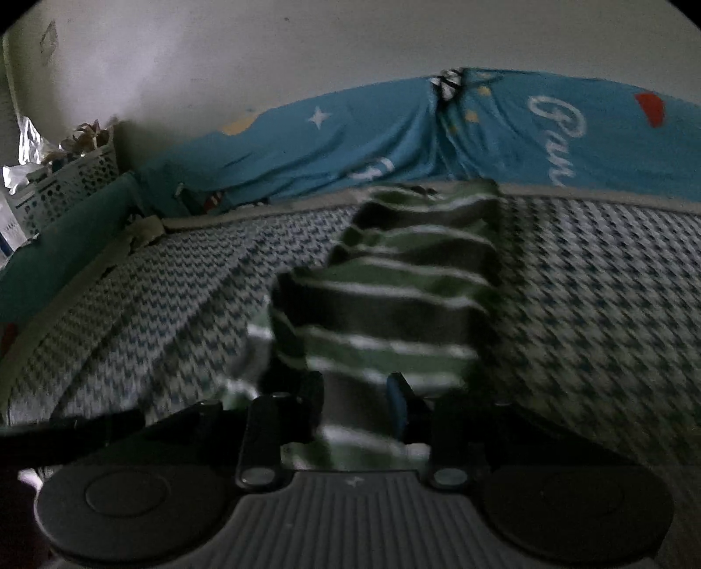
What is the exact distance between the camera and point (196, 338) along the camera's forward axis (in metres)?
0.31

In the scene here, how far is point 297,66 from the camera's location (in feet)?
1.54

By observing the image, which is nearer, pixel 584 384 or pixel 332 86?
pixel 584 384

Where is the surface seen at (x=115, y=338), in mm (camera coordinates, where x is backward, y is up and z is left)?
(-344, -44, 309)

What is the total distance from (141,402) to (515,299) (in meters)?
0.34

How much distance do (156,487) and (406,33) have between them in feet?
1.95

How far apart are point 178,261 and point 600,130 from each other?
25.86 inches

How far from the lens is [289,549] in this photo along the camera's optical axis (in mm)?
38

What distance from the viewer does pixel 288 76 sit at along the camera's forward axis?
486 millimetres

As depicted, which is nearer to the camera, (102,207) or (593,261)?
(593,261)

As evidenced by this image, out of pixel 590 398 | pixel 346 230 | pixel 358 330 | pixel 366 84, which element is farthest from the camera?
pixel 366 84

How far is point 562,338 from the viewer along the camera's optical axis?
0.20 metres

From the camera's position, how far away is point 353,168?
1.504ft

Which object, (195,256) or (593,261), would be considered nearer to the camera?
(593,261)

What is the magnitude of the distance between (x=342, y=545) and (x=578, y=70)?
23.72 inches

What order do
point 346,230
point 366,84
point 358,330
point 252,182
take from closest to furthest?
point 358,330, point 346,230, point 366,84, point 252,182

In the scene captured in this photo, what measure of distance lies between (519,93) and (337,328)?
39.5cm

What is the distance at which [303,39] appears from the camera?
43.2 cm

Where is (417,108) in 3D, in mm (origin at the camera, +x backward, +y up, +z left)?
(-392, 273, -90)

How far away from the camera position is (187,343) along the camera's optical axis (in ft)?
0.99

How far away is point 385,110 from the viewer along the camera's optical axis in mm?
410

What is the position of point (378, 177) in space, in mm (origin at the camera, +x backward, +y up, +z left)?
(-448, 184, -37)

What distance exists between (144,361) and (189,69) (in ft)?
2.05
